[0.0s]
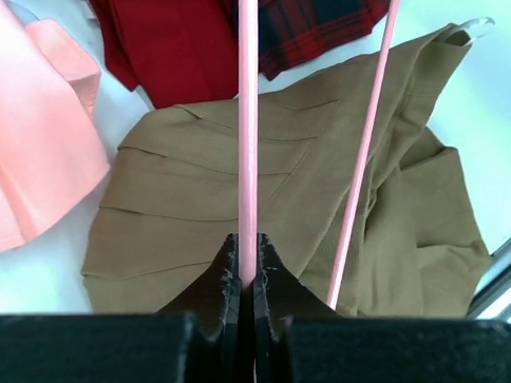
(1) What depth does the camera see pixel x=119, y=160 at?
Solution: 34.1 cm
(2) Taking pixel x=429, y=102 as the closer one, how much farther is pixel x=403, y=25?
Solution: 7.1 cm
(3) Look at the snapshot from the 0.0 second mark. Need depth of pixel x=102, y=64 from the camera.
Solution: 37.5 cm
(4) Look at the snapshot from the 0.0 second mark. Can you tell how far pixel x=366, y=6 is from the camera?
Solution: 39.0 cm
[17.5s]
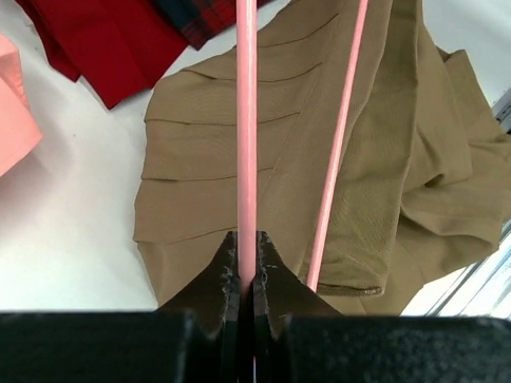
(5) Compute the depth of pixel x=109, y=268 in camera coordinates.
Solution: 35.4 cm
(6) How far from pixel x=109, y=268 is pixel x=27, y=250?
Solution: 7.8 cm
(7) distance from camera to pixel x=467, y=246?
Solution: 32.8 cm
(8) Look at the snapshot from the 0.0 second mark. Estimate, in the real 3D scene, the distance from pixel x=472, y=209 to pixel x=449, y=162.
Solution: 5.0 cm
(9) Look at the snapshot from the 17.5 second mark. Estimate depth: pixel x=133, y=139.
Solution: 38.8 cm
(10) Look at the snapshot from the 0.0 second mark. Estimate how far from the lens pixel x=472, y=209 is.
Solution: 37.2 cm
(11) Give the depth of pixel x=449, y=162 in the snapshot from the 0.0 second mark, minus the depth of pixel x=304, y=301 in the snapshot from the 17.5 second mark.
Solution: 27.9 cm
